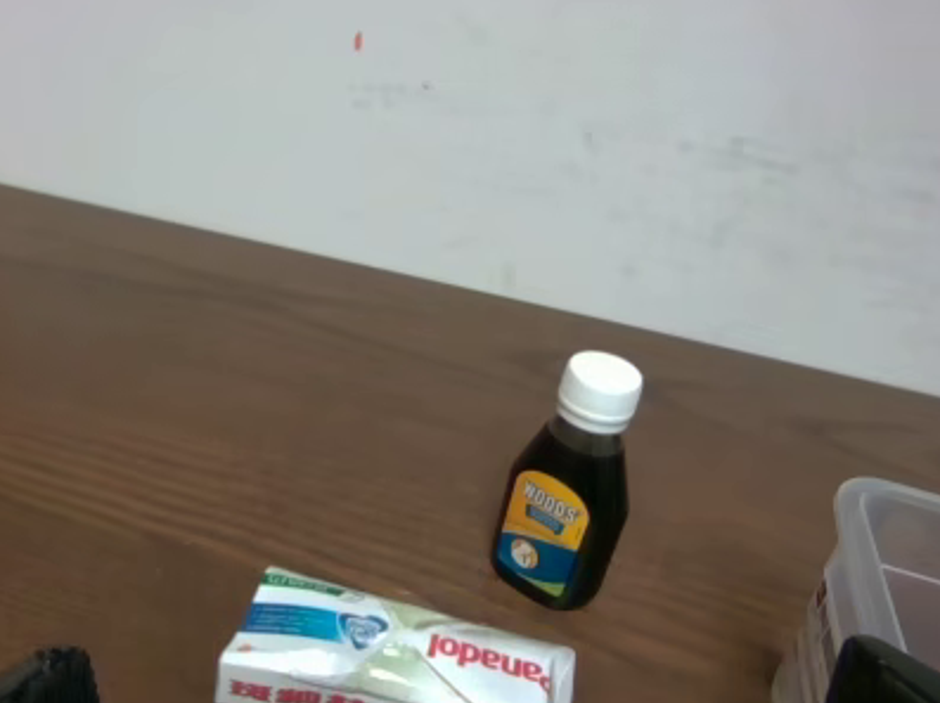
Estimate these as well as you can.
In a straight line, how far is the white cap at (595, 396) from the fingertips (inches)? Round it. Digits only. 8
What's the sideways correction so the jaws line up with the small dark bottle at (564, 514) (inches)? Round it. right: 2
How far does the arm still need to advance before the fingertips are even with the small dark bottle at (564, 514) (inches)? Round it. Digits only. 8
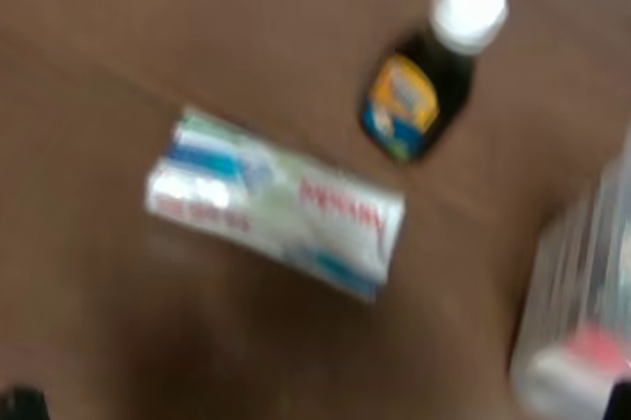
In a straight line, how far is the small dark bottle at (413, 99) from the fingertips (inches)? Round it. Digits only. 9
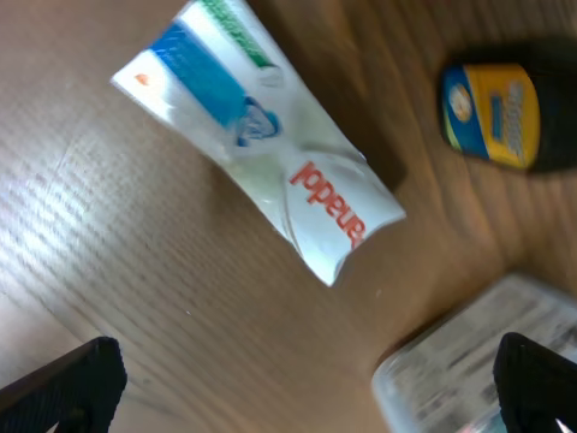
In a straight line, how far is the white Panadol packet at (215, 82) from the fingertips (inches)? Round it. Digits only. 4
